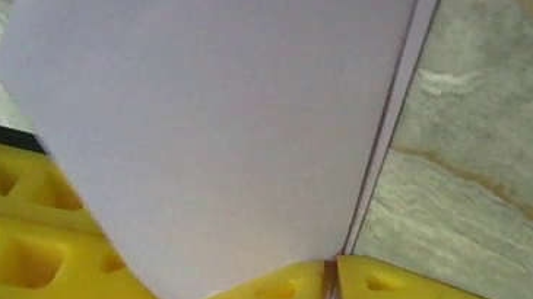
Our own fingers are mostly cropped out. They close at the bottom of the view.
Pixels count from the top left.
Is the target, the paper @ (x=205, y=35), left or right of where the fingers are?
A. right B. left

B

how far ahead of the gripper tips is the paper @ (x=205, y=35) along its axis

14 millimeters

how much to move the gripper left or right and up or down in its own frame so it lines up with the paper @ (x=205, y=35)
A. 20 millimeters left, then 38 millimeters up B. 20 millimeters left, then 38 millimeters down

A

